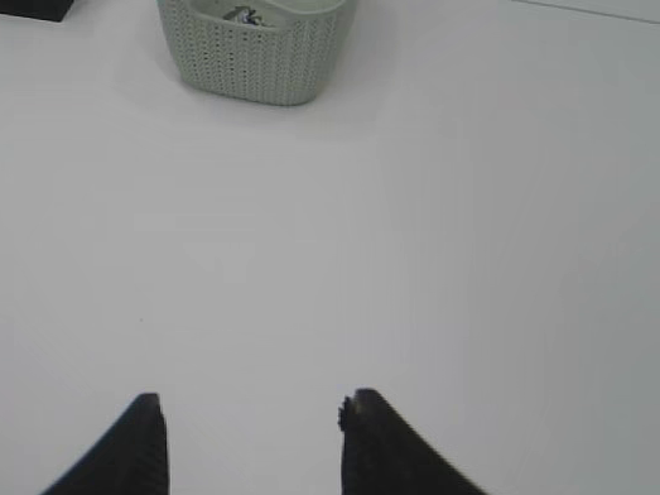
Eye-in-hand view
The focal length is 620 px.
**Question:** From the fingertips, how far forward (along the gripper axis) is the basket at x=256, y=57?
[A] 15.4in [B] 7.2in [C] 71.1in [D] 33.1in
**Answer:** [A]

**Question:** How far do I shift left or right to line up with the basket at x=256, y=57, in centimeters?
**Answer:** right 1.0cm

